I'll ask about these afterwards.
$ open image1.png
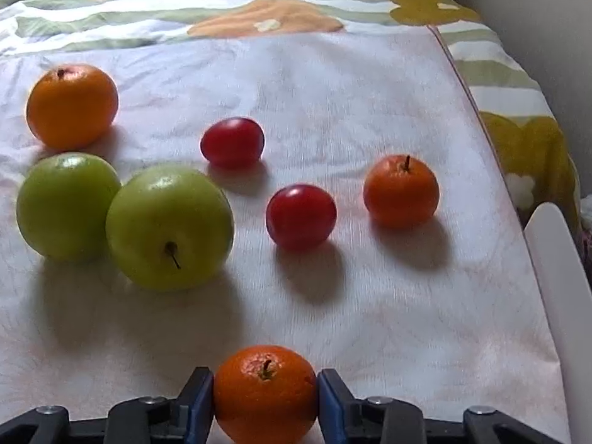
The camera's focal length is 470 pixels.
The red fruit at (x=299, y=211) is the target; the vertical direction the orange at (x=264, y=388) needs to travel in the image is up.
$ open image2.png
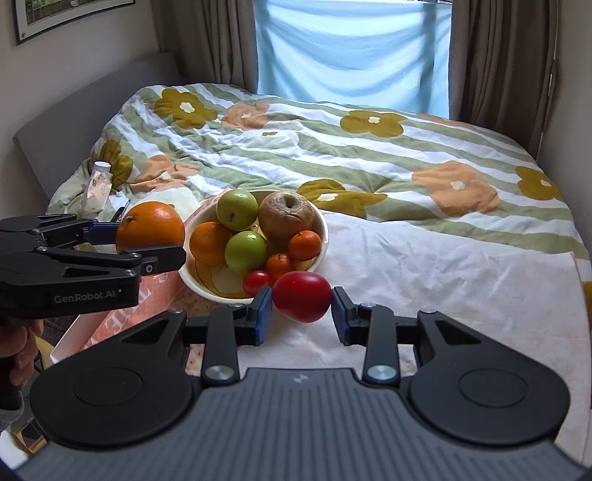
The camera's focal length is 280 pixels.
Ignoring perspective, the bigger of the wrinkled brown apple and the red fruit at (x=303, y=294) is the wrinkled brown apple.
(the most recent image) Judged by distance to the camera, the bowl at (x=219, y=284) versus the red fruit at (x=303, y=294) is farther.
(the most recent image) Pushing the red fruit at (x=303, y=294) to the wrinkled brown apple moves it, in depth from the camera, farther
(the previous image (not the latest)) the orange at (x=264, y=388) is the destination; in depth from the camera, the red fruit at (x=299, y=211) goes closer
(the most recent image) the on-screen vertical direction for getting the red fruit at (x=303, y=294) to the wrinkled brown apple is up
